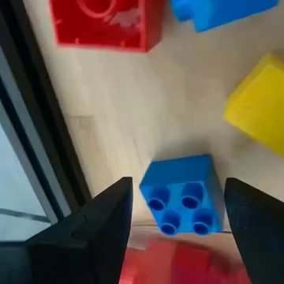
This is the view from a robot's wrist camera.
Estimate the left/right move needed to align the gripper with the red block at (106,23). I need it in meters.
Close to 0.027 m to the left.
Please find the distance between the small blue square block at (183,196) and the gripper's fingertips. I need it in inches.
0.2 in in a straight line.
